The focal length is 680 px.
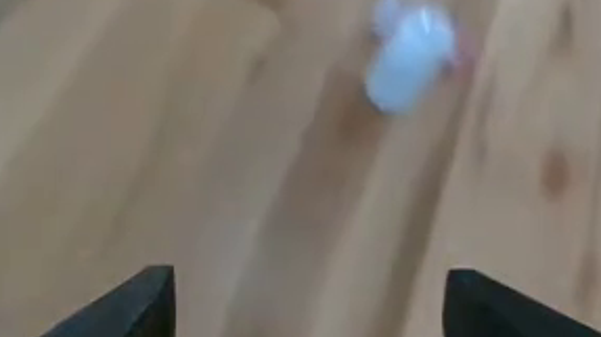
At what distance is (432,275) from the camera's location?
1.215 ft

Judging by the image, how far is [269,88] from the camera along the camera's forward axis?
0.40 meters

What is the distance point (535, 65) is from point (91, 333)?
430mm

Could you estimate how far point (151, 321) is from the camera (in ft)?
0.28

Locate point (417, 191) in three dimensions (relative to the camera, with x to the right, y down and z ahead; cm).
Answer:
(6.6, 1.3, 39.2)

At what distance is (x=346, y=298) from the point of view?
1.153ft

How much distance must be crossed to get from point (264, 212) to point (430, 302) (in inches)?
3.93

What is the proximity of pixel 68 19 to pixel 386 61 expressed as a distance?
0.18 metres

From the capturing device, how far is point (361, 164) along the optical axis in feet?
1.28

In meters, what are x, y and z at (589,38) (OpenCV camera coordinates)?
(0.199, -0.090, 0.482)

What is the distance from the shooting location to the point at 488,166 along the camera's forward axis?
0.41 metres

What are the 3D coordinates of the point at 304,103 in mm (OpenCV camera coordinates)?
(2, -38, 400)

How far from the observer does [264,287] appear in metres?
0.34

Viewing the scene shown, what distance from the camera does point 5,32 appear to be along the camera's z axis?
0.37 meters

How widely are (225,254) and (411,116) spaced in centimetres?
14.7

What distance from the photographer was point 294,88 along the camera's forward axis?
40.3cm

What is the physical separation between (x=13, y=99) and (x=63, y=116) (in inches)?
1.11

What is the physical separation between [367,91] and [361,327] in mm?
144
